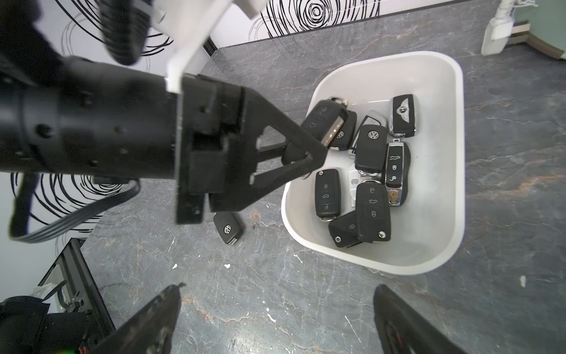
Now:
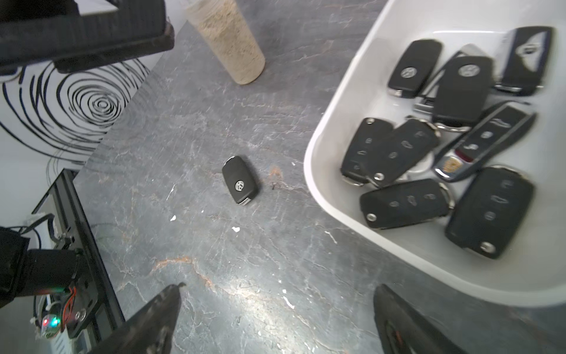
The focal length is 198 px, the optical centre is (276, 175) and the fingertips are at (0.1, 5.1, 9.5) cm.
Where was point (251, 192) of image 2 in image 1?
[237, 233]
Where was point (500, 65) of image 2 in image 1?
[390, 121]
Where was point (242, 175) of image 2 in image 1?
[229, 220]
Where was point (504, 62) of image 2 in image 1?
[392, 119]
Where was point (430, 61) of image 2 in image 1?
[351, 125]
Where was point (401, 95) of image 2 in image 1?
[339, 149]
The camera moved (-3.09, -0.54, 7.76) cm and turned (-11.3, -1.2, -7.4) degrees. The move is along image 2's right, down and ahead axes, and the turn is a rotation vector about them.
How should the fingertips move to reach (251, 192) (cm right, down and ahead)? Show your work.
Same point in image 1: (237, 233)
Lens distortion: small
With the camera's turn undone = (237, 233) rotated by (11.3, 1.2, 7.4) degrees = (238, 187)
Disparity in x = 238 − 251 = -13 px
Pixels from centre = 238 − 276 = -38 px
Depth = (focal length × move right − pixels from centre × move ahead) / disparity = (198 × (-3.09) − (-38) × 7.76) / (-13) = (-611.82 − (-294.88)) / (-13) = -316.94 / (-13) = 24.4 cm
Right of the camera ≈ -3.1 cm
Down from the camera ≈ 1.9 cm
From the fingertips = (right, down, depth) − fingertips = (-3.1, 1.9, 24.4) − (0.1, 5.1, 9.5) = (-3.2, -3.2, 14.9) cm
Between the fingers? no
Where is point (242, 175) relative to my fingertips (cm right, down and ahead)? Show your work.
Same point in image 1: (229, 220)
Lens distortion: small, but non-square pixels can throw off triangulation
Estimated depth ≈ 25.0 cm
Right of the camera = (x − centre x) × depth / focal length = (242 − 276) × 25.0 / 198 = -4.3 cm
Down from the camera = (y − centre y) × depth / focal length = (175 − 175) × 25.0 / 198 = 0.0 cm
From the fingertips = (right, down, depth) − fingertips = (-4.3, 0.0, 25.0) − (0.1, 5.1, 9.5) = (-4.4, -5.1, 15.5) cm
Between the fingers? no
